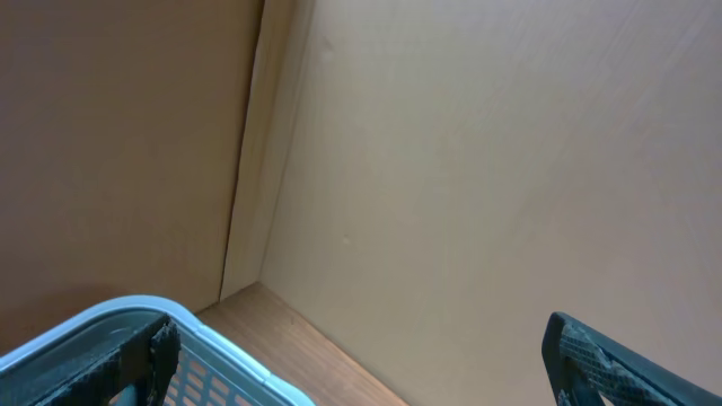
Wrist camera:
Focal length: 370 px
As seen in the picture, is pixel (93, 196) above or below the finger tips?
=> Above
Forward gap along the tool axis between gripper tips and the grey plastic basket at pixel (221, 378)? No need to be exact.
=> 21 centimetres
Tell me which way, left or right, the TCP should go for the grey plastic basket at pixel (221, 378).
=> Left
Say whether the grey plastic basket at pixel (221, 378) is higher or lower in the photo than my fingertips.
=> Lower
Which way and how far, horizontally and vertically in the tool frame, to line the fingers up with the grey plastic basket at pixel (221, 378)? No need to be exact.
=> Left: 16 centimetres, then down: 28 centimetres
